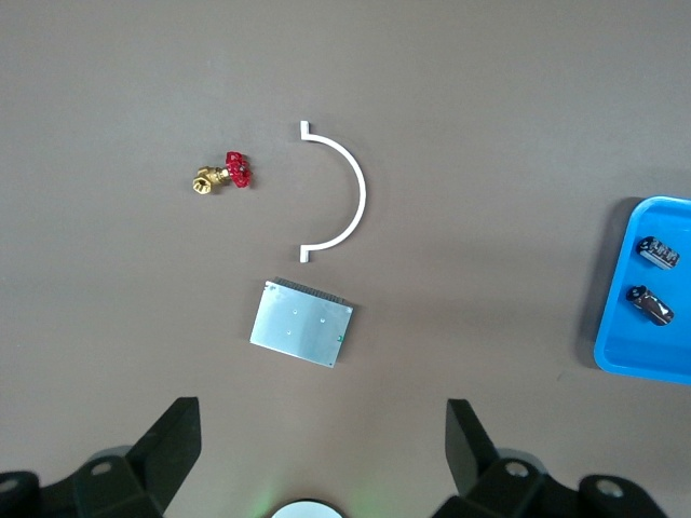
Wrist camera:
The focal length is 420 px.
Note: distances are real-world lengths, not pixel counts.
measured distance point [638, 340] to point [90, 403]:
87.8 cm
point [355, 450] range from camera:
68.5 cm
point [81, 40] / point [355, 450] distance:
73.6 cm
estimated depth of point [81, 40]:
57.9 cm
